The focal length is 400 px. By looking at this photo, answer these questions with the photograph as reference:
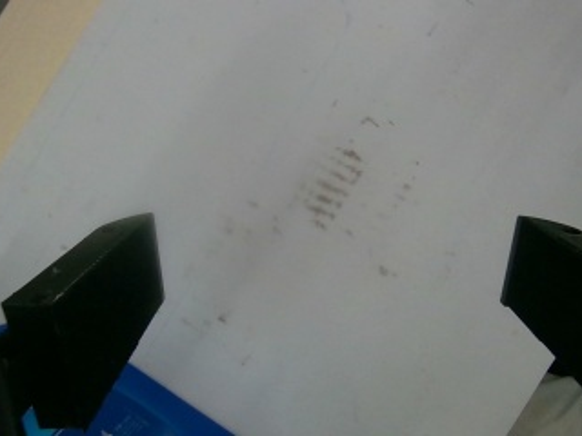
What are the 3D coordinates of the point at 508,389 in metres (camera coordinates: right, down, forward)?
(0.185, 0.147, 0.333)

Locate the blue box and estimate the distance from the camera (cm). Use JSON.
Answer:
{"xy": [144, 413], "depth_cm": 30.2}

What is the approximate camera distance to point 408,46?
1.122 feet

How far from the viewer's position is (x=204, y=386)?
34.2 cm

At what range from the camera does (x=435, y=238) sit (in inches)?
13.27

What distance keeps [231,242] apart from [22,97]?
0.249m

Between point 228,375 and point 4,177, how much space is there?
26.9 centimetres

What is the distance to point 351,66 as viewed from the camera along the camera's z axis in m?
0.343

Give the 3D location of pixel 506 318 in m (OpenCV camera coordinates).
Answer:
(0.184, 0.086, 0.334)

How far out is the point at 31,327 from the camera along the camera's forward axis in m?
0.061

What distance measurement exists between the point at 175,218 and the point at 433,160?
9.04 inches

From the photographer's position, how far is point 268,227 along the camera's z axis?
343 mm

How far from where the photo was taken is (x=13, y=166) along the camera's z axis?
35.5 cm

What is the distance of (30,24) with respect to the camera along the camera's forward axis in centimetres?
37.8

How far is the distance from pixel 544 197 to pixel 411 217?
115 millimetres
